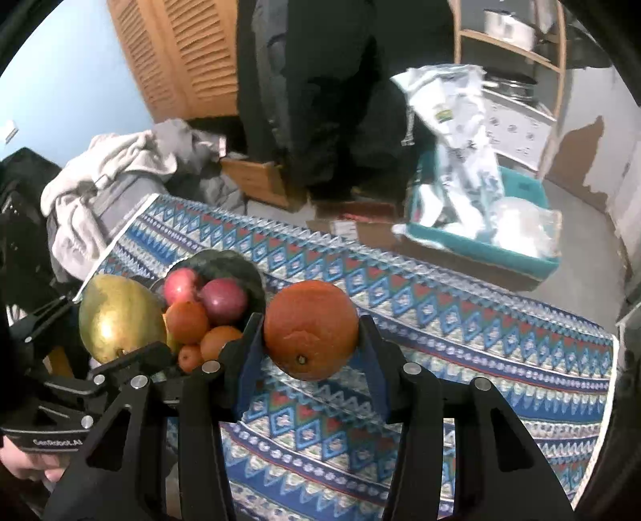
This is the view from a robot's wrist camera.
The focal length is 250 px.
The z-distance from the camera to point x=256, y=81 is 469 mm.
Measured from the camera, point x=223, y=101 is 659 mm away.
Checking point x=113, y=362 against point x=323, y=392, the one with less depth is point x=113, y=362.
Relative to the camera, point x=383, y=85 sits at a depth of 395 mm.
